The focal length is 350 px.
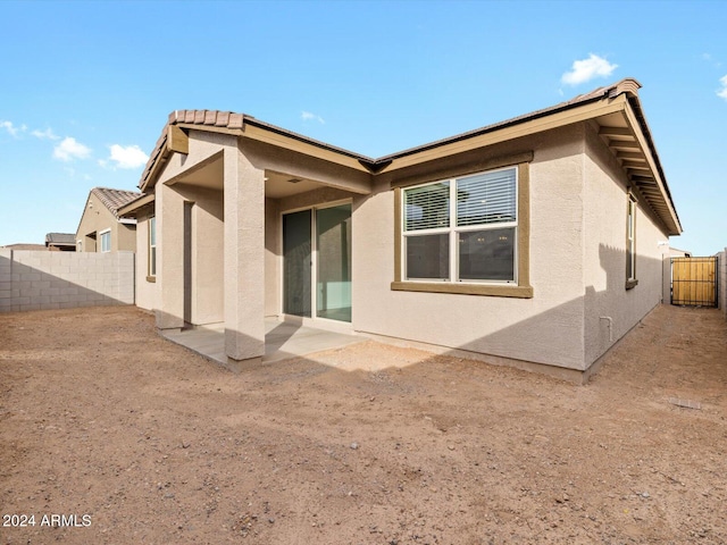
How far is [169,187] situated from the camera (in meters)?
7.06

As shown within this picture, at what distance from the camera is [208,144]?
17.2 ft

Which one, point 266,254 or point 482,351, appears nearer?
point 482,351

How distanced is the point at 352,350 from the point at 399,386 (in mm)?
1830

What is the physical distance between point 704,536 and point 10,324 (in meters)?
11.9

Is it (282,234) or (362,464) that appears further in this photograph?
(282,234)

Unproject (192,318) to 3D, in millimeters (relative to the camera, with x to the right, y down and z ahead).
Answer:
(-3785, 1019, 7645)

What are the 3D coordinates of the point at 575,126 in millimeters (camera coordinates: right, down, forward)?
(2617, -1803, 4266)

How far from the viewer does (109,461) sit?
98.4 inches

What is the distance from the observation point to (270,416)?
3.37m

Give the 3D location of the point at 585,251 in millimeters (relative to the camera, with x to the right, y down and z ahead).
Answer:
(2753, -261, 4281)

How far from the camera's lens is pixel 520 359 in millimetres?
4750

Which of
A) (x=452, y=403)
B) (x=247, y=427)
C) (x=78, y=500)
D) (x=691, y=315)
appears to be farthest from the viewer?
(x=691, y=315)

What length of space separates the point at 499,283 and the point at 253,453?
3831 millimetres

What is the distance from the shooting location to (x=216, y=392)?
4.04 m

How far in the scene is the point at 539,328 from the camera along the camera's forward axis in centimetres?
457

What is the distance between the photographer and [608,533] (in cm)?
184

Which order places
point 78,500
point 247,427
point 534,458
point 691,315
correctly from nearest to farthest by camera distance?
point 78,500 → point 534,458 → point 247,427 → point 691,315

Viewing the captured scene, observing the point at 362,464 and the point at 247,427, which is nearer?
the point at 362,464

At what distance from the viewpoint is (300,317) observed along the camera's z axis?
25.9ft

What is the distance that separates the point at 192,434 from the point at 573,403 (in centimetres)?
382

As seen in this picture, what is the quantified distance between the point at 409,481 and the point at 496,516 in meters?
0.56

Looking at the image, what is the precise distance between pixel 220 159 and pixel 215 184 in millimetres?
2139
